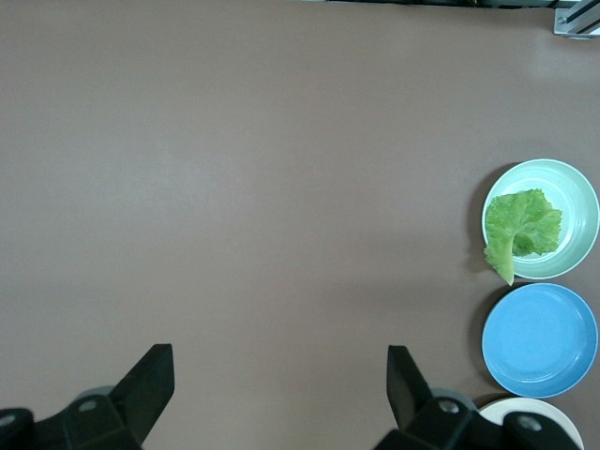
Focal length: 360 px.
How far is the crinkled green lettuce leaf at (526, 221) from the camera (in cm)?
62.1
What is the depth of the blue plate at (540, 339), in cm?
62.5
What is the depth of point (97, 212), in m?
0.600
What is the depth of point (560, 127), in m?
0.611
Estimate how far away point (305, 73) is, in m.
0.595
